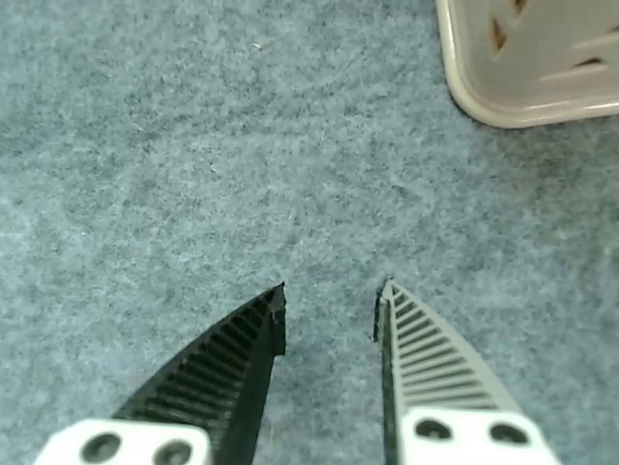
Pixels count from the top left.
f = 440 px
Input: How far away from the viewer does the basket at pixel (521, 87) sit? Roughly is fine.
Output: 11 centimeters
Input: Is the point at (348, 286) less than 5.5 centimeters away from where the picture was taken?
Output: no
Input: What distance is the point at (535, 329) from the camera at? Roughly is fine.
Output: 12 centimeters
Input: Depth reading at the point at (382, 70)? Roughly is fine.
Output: 13 centimeters
